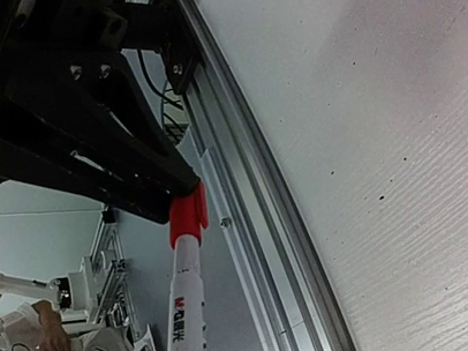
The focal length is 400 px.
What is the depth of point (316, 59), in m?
0.284
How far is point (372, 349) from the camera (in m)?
0.237
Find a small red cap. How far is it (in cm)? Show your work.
Position in the image: (189, 211)
Edges: (169, 216), (206, 214)
Size in pixels = sqrt((206 - 169)^2 + (216 - 214)^2) = 37 px
Physical size ≈ 1.4 cm
Distance = focal length * physical size / size in pixels = 400 * 1.4 / 37 = 15.1 cm
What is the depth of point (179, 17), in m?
0.475
